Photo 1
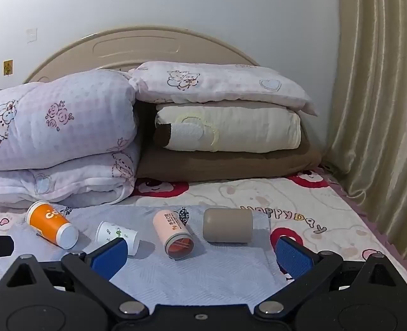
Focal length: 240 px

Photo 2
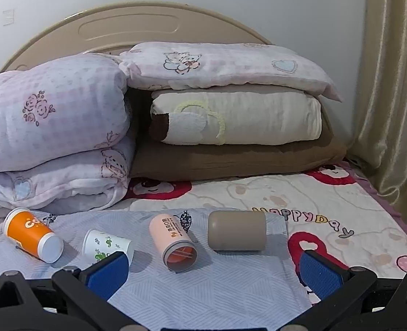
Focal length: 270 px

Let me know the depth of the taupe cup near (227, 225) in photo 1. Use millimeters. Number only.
473
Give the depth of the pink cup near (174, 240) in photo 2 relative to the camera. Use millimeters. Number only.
434
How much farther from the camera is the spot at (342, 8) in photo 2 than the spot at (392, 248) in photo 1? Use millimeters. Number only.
525
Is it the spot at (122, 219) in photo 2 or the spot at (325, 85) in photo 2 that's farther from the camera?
spot at (325, 85) in photo 2
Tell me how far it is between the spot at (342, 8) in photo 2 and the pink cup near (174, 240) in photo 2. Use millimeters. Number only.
1249
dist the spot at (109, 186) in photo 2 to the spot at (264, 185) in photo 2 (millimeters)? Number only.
408
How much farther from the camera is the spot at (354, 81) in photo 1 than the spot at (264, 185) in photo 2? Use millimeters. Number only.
210
